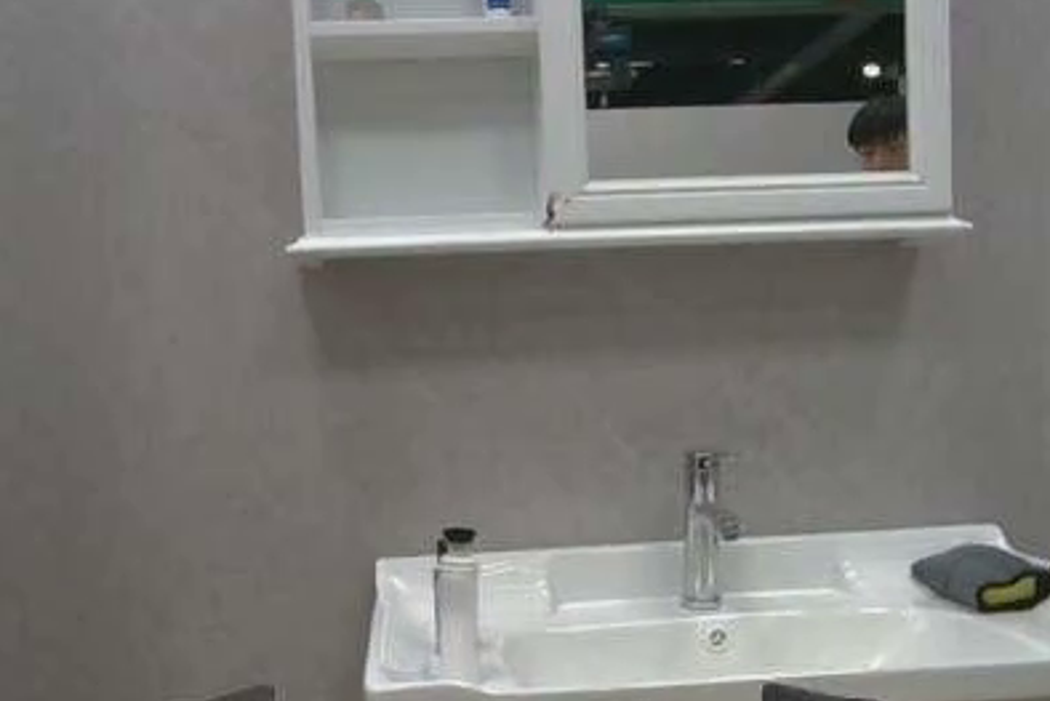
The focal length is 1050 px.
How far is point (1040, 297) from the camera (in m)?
1.33
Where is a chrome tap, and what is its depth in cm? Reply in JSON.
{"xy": [712, 523], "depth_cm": 123.9}
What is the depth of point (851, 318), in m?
1.32
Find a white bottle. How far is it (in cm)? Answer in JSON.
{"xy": [457, 563], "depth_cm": 95.3}
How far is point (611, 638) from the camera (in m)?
1.20
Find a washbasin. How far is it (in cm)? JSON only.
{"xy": [587, 635], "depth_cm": 119.7}
